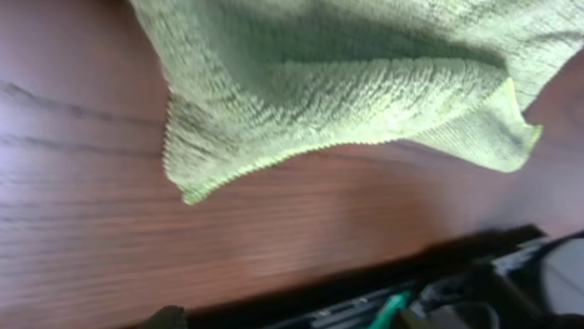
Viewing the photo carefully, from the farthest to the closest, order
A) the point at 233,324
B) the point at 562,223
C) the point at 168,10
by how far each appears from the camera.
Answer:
the point at 562,223
the point at 233,324
the point at 168,10

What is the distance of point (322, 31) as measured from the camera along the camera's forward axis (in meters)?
0.157

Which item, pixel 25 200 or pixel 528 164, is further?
pixel 528 164

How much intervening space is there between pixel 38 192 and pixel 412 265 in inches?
12.42

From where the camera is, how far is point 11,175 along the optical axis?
0.409 ft

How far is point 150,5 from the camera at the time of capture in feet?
0.342

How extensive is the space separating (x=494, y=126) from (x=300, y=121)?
17.3 cm

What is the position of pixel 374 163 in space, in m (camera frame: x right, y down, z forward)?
(0.047, 0.000, 0.235)

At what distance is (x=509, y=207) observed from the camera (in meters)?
0.437

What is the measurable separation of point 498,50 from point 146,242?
0.672 ft

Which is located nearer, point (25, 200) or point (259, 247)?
point (25, 200)

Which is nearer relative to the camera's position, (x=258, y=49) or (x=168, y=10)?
(x=168, y=10)

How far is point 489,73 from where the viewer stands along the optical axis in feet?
0.630

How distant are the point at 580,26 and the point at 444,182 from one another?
125 mm

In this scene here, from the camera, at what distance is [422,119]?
16.7 cm

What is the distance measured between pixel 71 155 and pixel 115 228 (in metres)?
0.041

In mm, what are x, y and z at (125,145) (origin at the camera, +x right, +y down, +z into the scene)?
(-58, -6, 140)

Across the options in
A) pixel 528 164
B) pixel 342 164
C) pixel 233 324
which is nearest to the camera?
pixel 342 164

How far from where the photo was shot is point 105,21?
0.113m

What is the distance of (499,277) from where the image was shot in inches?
15.85

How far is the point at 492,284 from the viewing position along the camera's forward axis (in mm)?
398

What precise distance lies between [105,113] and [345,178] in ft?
0.447

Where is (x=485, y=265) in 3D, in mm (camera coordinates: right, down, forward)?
(197, 104, 412)
